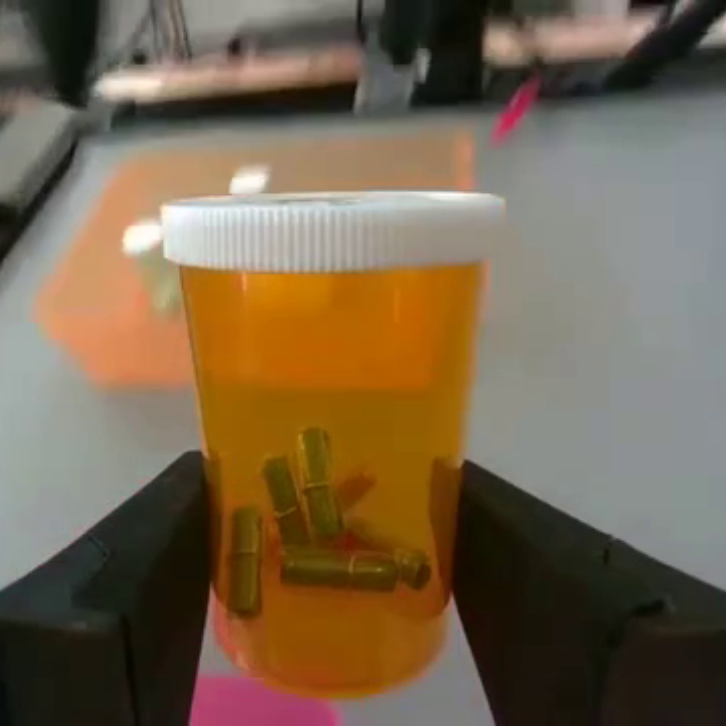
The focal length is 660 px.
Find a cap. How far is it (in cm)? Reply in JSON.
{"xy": [341, 230], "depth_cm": 6.9}
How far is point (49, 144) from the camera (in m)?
0.621
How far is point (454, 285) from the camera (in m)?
0.077
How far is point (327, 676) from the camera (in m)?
0.088
